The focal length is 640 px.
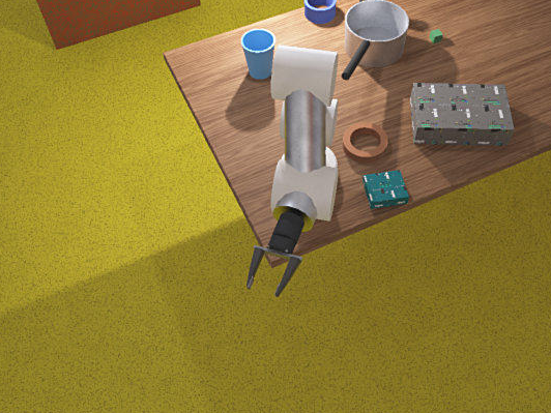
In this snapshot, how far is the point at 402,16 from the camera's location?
5.690 feet

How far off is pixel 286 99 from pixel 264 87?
1.733 ft

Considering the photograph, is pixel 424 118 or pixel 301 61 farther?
pixel 424 118

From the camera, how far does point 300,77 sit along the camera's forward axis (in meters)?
1.165

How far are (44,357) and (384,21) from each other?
148.3 centimetres

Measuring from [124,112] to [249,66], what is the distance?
1116mm

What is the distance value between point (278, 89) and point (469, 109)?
1.974 ft

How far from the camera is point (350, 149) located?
1553 millimetres

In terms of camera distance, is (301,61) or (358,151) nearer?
(301,61)

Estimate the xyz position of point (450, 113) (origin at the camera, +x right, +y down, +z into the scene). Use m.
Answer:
(0.426, -0.228, 1.555)

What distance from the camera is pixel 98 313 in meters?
2.176

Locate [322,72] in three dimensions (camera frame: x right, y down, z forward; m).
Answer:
(0.085, -0.242, 1.158)

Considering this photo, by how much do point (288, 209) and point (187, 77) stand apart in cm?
72.9

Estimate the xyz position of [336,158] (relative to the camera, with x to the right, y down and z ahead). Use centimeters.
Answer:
(14.5, -11.4, 153.0)

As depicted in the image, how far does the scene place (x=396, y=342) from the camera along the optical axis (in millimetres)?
2080

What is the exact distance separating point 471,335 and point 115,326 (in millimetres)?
1160

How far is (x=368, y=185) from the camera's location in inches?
58.52

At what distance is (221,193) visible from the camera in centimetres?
242.7

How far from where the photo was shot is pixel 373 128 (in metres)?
1.586

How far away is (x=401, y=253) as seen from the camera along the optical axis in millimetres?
2258
